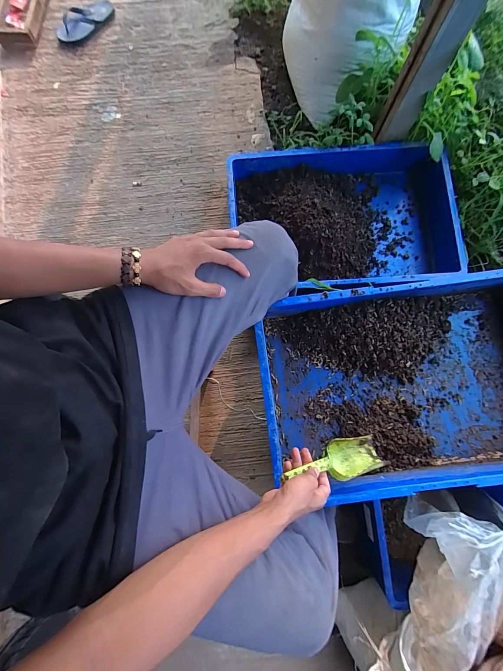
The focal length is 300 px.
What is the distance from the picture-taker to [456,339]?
78.5 cm

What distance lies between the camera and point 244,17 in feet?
3.999

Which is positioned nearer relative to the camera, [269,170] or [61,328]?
[61,328]

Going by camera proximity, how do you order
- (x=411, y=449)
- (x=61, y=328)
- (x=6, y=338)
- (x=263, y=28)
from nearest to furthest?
(x=6, y=338) → (x=61, y=328) → (x=411, y=449) → (x=263, y=28)

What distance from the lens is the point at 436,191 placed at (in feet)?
3.278

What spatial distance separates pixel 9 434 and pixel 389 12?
52.77 inches

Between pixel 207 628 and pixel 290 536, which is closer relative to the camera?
pixel 207 628

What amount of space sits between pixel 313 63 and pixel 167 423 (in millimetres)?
1264

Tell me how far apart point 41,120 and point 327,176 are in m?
1.104

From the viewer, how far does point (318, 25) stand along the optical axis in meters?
0.980

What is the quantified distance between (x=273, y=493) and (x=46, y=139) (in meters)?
1.415

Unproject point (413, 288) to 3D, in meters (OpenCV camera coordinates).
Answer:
(0.381, -0.110, 0.702)

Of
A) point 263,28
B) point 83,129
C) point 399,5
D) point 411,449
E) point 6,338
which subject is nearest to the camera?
point 6,338

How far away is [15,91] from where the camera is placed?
1159mm

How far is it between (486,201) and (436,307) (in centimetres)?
41.8

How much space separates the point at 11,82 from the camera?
3.824 ft

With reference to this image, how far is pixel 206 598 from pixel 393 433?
562 millimetres

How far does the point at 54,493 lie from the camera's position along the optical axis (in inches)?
10.26

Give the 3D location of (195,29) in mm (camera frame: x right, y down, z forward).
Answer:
(-225, -1231, 1204)

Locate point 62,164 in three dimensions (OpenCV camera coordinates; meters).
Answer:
(-0.695, -0.628, 1.098)

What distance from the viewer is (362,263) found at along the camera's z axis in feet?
3.293

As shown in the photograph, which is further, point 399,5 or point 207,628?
point 399,5

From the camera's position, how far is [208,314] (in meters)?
0.451
